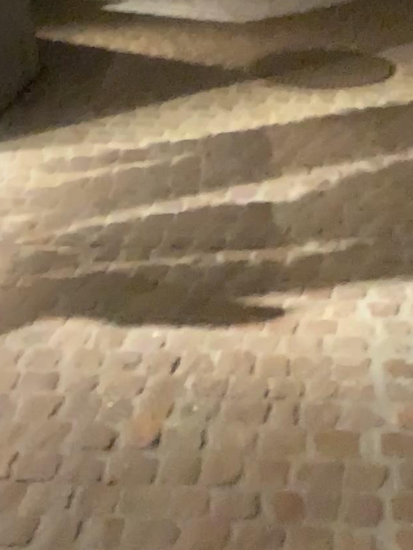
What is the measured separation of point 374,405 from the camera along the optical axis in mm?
2416

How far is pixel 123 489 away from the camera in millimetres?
2177

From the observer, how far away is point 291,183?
3.70 meters

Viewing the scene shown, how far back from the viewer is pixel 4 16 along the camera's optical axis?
4.63 meters

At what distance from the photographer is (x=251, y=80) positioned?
15.9 ft

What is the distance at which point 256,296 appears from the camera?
2.93 metres

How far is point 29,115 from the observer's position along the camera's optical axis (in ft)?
14.8

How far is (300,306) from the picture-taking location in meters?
2.87

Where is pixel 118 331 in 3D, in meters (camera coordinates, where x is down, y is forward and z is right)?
(0.15, 2.77, -0.23)

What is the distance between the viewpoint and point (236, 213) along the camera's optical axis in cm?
349
